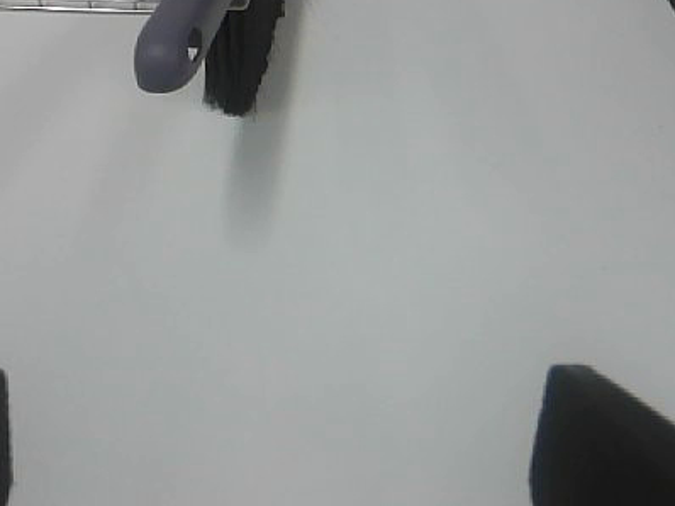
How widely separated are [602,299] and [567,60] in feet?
0.705

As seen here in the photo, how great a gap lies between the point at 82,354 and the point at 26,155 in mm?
155

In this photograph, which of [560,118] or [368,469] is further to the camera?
[560,118]

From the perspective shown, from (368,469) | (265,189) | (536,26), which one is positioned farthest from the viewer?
(536,26)

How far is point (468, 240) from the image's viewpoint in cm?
48.5

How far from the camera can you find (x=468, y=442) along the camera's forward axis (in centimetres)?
40.2

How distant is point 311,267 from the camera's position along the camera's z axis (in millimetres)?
463

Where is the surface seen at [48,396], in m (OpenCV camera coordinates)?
(-0.137, 0.068, 0.399)

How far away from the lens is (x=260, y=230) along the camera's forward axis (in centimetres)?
47.8

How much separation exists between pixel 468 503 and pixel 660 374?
4.86 inches

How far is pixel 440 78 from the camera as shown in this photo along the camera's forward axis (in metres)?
0.583

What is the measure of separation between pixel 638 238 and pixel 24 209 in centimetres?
34.9

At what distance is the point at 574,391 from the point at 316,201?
1.280 feet

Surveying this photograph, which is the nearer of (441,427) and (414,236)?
(441,427)

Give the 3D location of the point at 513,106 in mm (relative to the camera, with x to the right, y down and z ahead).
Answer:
(116, -97, 568)

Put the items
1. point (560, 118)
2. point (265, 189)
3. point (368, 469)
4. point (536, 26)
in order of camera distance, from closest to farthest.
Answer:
point (368, 469), point (265, 189), point (560, 118), point (536, 26)

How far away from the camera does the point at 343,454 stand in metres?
0.393

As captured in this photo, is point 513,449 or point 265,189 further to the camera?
point 265,189

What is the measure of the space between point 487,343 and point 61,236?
0.237 meters

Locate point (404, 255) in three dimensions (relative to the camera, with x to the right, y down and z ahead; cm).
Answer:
(3.7, 0.1, 47.4)

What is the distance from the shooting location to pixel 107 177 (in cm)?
49.8

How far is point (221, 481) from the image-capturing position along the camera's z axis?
37.9 cm

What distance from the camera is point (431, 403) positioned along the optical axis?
0.414 metres
